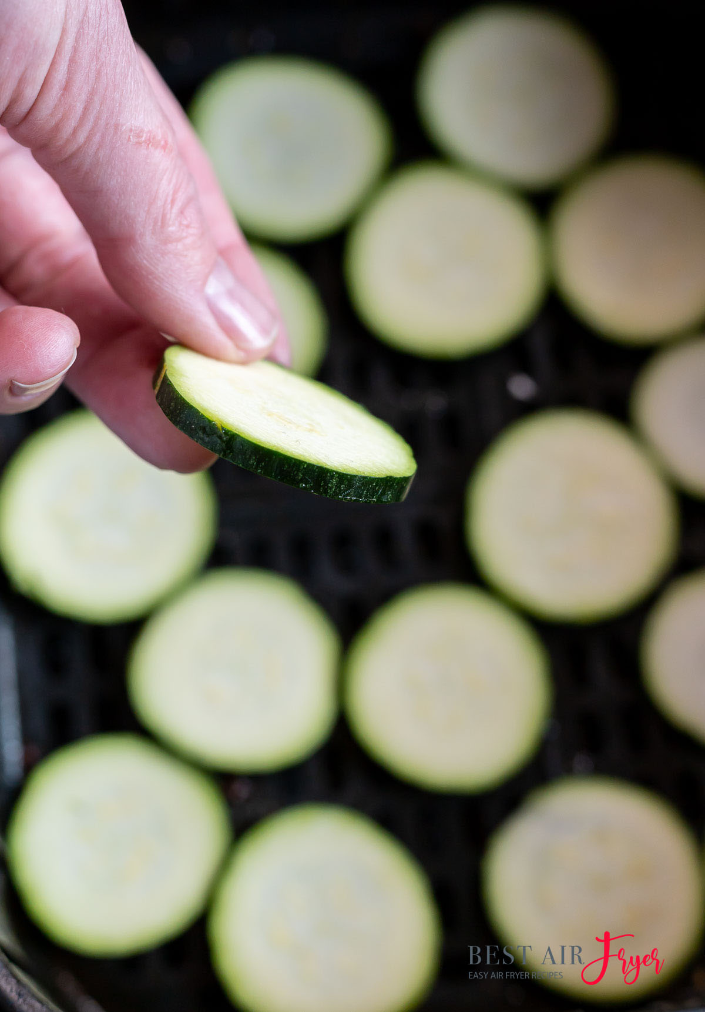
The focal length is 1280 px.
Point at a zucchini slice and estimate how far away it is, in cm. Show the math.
Pixel: (284, 426)
Endpoints: (157, 373), (410, 478)
Size in the image = √((410 - 157)² + (478 - 373)²) = 274 px
Real size ≈ 4.7 cm
Depth = focal length · real size / size in the image = 1280 · 4.7 / 274 = 22.0 cm
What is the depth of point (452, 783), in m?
0.312
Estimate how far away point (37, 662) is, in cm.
32.4
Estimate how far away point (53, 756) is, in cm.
30.8
